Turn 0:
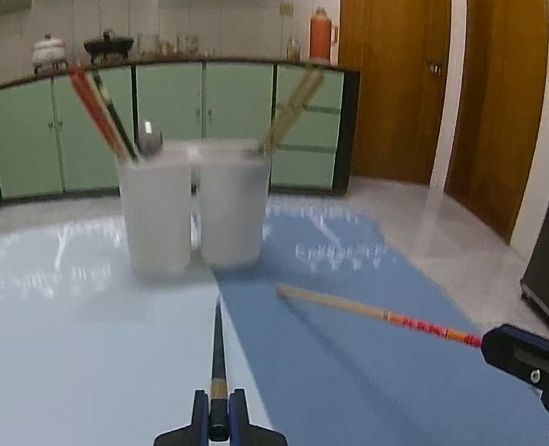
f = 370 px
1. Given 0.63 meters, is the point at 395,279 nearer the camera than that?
yes
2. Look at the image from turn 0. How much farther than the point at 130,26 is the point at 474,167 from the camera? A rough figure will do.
Something like 0.5 meters.
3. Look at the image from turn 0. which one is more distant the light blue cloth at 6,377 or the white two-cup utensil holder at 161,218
The white two-cup utensil holder is the farther one.
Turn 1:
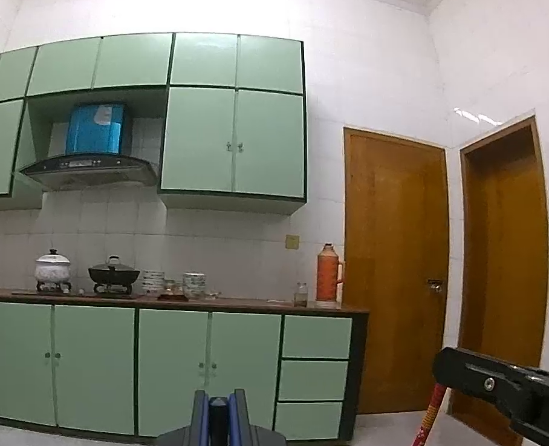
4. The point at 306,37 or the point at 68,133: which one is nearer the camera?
The point at 68,133.
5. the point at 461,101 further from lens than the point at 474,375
yes
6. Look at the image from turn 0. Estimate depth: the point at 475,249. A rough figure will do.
Looks like 1.8 meters.
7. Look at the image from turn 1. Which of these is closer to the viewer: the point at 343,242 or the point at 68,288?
The point at 68,288 is closer.
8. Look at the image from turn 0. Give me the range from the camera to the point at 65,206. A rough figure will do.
The depth is 1.9 meters.
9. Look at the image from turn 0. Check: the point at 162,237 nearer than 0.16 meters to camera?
no
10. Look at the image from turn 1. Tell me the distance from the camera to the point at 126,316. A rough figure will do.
Somewhere near 1.7 meters.
